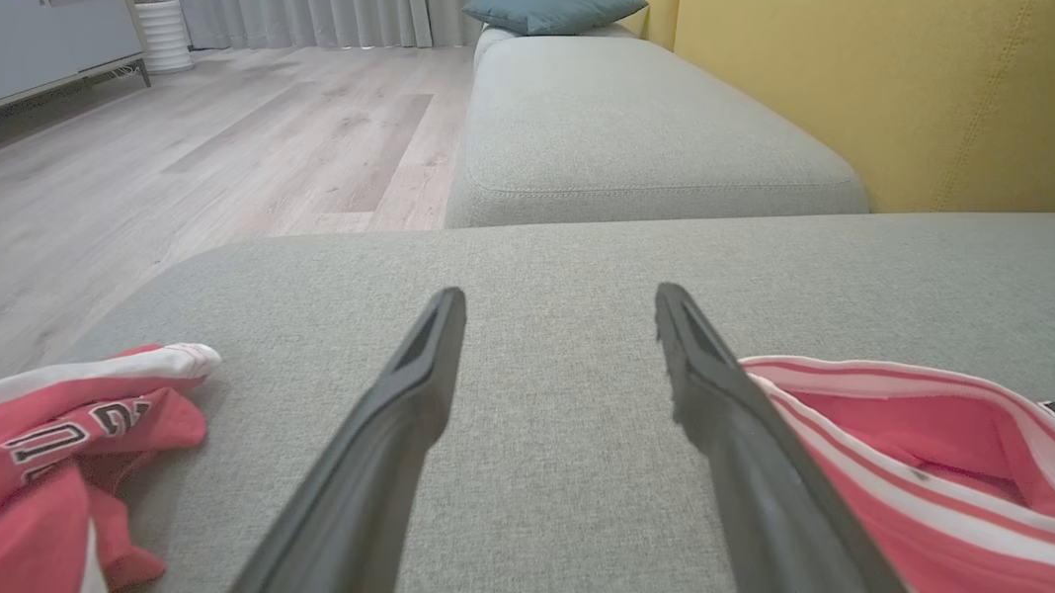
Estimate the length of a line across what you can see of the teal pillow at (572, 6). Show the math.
True span ≈ 64.1 cm
Endpoints: (465, 6), (645, 6)
Span in pixels = 645 − 465 = 180 px
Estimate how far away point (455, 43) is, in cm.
349.5
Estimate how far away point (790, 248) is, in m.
0.38
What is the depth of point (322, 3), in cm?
325.5
